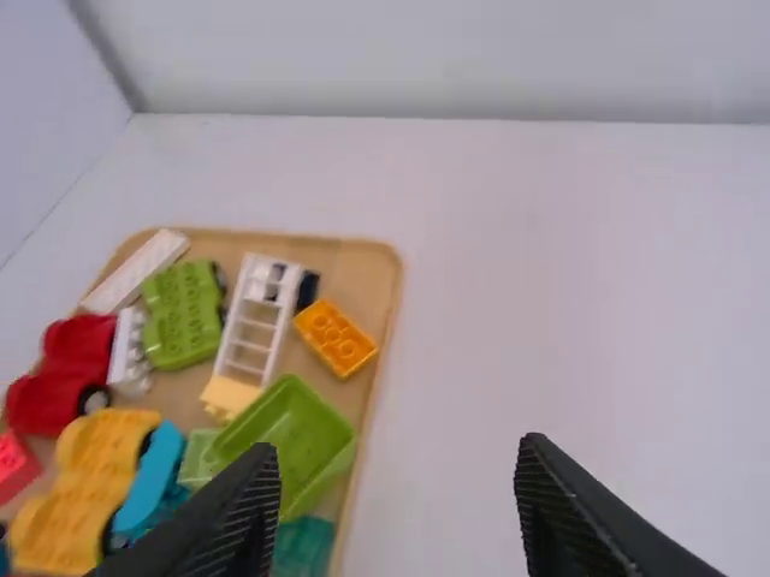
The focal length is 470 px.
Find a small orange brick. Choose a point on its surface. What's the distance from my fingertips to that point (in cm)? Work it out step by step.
Where the fingertips would meet: pixel (397, 463), depth: about 9.5 cm
Small orange brick: pixel (335, 338), depth: about 33.8 cm
Forward = object depth - fingertip depth = 33.8 - 9.5 = 24.3 cm
Right of the fingertips: about -4.4 cm
Down from the fingertips: about -0.2 cm
Straight-line distance = sqrt(forward^2 + right^2 + down^2) = sqrt(24.3^2 + (-4.4)^2 + (-0.2)^2) = 24.7 cm
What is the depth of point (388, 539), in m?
0.270
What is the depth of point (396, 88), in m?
0.525
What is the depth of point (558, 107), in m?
0.507
